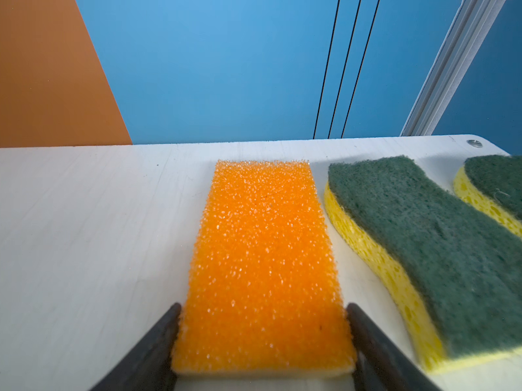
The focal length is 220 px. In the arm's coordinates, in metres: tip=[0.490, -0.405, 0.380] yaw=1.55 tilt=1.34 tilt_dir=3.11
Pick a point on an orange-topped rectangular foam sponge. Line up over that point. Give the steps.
Orange-topped rectangular foam sponge: at (262, 322)
Going straight down, the gripper lands at: (262, 318)
Gap right in the picture ≈ -0.001 m
Gap up in the picture ≈ -0.007 m
Picture right, in the arm's axes = (cos(yaw), sin(yaw)) = (cos(1.55), sin(1.55)) = (0.021, 1.000)
Picture up, in the arm's axes = (-sin(yaw), cos(yaw)) = (-1.000, 0.021)
Move = gap right × picture right + gap up × picture up = -0.001 × (0.021, 1.000) + (-0.007) × (-1.000, 0.021) = (0.007, -0.001) m
Target = tip + move = (0.490, -0.405) + (0.007, -0.001) = (0.497, -0.406) m
Length of the move = √(0.007² + (-0.001)²) = 0.007 m
Lined up before the move (within 0.02 m)? 0.007 < 0.02, so yes
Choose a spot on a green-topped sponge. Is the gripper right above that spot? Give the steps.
Green-topped sponge: at (484, 300)
Going straight down, the gripper lands at: (262, 318)
Gap right in the picture ≈ 0.089 m
Gap up in the picture ≈ 0.001 m
Picture right, in the arm's axes = (cos(yaw), sin(yaw)) = (cos(1.55), sin(1.55)) = (0.021, 1.000)
Picture up, in the arm's axes = (-sin(yaw), cos(yaw)) = (-1.000, 0.021)
Move = gap right × picture right + gap up × picture up = 0.089 × (0.021, 1.000) + 0.001 × (-1.000, 0.021) = (0.001, 0.089) m
Target = tip + move = (0.490, -0.405) + (0.001, 0.089) = (0.491, -0.316) m
Length of the move = √(0.001² + 0.089²) = 0.089 m
Lined up (within 0.02 m)? 0.089 ≥ 0.02, so no
